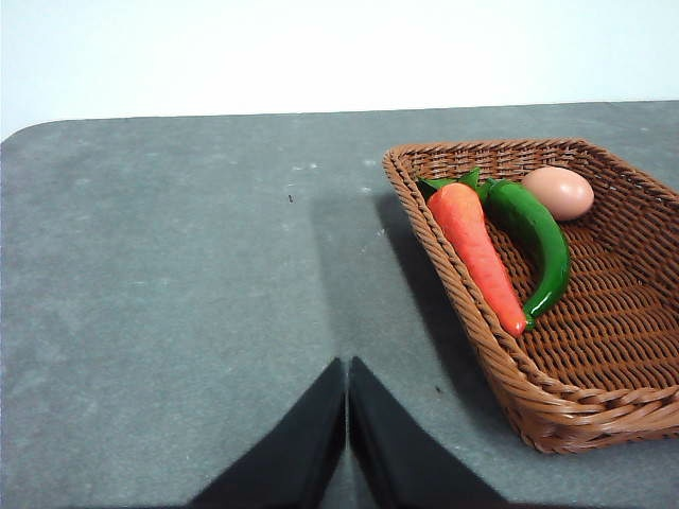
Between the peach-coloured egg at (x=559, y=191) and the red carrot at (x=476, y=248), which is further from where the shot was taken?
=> The peach-coloured egg.
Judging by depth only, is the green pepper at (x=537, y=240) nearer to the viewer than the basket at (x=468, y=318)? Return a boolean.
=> False
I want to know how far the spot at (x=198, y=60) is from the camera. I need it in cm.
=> 67.6 centimetres.
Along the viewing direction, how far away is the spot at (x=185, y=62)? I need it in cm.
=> 67.4 centimetres.
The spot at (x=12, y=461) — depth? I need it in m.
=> 0.235 metres.
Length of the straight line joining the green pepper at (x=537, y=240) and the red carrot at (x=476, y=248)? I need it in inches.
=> 2.3 inches.
